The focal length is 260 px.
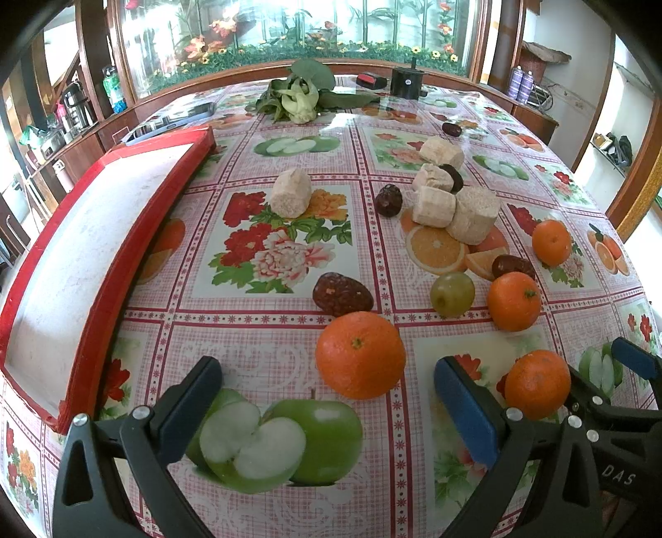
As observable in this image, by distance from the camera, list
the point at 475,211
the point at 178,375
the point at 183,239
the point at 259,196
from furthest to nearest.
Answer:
the point at 259,196 > the point at 183,239 > the point at 475,211 > the point at 178,375

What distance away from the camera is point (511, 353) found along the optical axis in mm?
112

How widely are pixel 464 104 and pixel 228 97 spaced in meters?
0.466

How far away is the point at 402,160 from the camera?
21.1 centimetres

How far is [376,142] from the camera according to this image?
0.230 meters

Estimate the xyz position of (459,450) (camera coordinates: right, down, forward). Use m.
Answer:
(0.060, 0.076, 0.086)

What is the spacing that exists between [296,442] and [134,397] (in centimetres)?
9.0

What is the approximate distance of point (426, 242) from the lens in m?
0.155

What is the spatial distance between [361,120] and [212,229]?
23.3cm

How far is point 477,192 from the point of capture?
0.476ft

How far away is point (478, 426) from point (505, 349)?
70mm

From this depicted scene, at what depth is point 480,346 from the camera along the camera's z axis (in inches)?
4.54

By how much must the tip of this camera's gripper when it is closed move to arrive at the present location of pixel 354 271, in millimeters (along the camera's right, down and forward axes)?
(15, -42, 10)

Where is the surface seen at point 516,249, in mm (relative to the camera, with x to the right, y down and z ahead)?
(145, -27, 154)

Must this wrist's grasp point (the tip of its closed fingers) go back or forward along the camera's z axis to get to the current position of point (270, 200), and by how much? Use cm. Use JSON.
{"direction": "forward", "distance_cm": 2.2}

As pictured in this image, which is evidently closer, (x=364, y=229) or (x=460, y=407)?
(x=460, y=407)

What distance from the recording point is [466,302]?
0.114m

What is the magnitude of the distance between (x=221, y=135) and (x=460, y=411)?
1.136 ft

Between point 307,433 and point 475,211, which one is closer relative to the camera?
point 307,433

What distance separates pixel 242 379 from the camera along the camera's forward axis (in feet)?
0.353

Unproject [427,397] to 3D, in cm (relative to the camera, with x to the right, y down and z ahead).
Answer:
(4.6, 5.2, 10.2)

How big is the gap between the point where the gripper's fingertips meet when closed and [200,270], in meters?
0.090

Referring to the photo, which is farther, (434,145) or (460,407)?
(434,145)

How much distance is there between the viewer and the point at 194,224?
165mm

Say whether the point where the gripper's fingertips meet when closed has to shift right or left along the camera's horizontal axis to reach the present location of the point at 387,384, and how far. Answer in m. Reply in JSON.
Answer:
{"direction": "right", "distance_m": 0.023}

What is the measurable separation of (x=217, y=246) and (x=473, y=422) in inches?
6.49

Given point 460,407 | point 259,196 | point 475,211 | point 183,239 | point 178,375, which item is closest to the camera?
point 460,407
